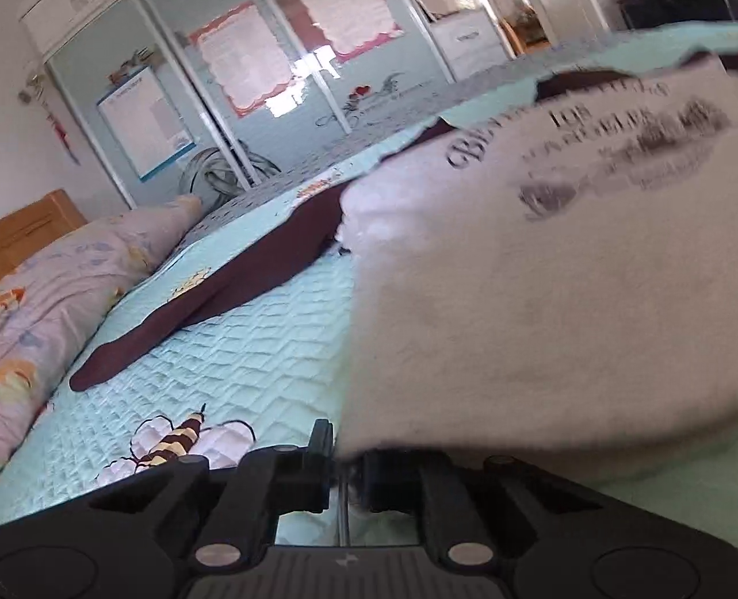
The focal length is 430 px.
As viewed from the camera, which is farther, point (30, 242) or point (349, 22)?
point (349, 22)

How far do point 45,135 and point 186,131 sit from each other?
0.88 m

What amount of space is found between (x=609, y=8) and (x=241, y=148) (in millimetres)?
2608

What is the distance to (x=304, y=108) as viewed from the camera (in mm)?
2280

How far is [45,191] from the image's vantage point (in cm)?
168.8

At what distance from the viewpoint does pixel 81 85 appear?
2041 millimetres

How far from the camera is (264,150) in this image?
2.37m

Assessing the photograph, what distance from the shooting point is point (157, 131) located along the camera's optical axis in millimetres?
2258

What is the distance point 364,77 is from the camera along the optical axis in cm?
221.9

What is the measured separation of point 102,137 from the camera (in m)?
2.21

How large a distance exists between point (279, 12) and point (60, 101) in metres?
1.46

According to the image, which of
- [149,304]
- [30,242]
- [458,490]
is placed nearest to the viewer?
[458,490]

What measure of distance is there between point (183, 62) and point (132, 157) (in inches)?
26.65

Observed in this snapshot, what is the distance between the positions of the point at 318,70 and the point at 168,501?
2.52 meters

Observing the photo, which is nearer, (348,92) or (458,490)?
(458,490)

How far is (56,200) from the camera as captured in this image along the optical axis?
1502 mm

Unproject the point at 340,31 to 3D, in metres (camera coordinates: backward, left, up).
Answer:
(-2.092, 0.139, 1.532)

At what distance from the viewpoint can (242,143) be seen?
92.41 inches

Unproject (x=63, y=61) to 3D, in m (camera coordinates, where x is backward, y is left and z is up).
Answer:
(-1.940, 1.952, 1.613)

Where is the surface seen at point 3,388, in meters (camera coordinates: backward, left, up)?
(-0.448, 0.536, -0.123)

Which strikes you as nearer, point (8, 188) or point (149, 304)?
point (149, 304)

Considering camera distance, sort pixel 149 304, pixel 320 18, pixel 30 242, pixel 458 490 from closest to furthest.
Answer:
pixel 458 490 < pixel 149 304 < pixel 30 242 < pixel 320 18

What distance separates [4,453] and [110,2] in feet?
9.17
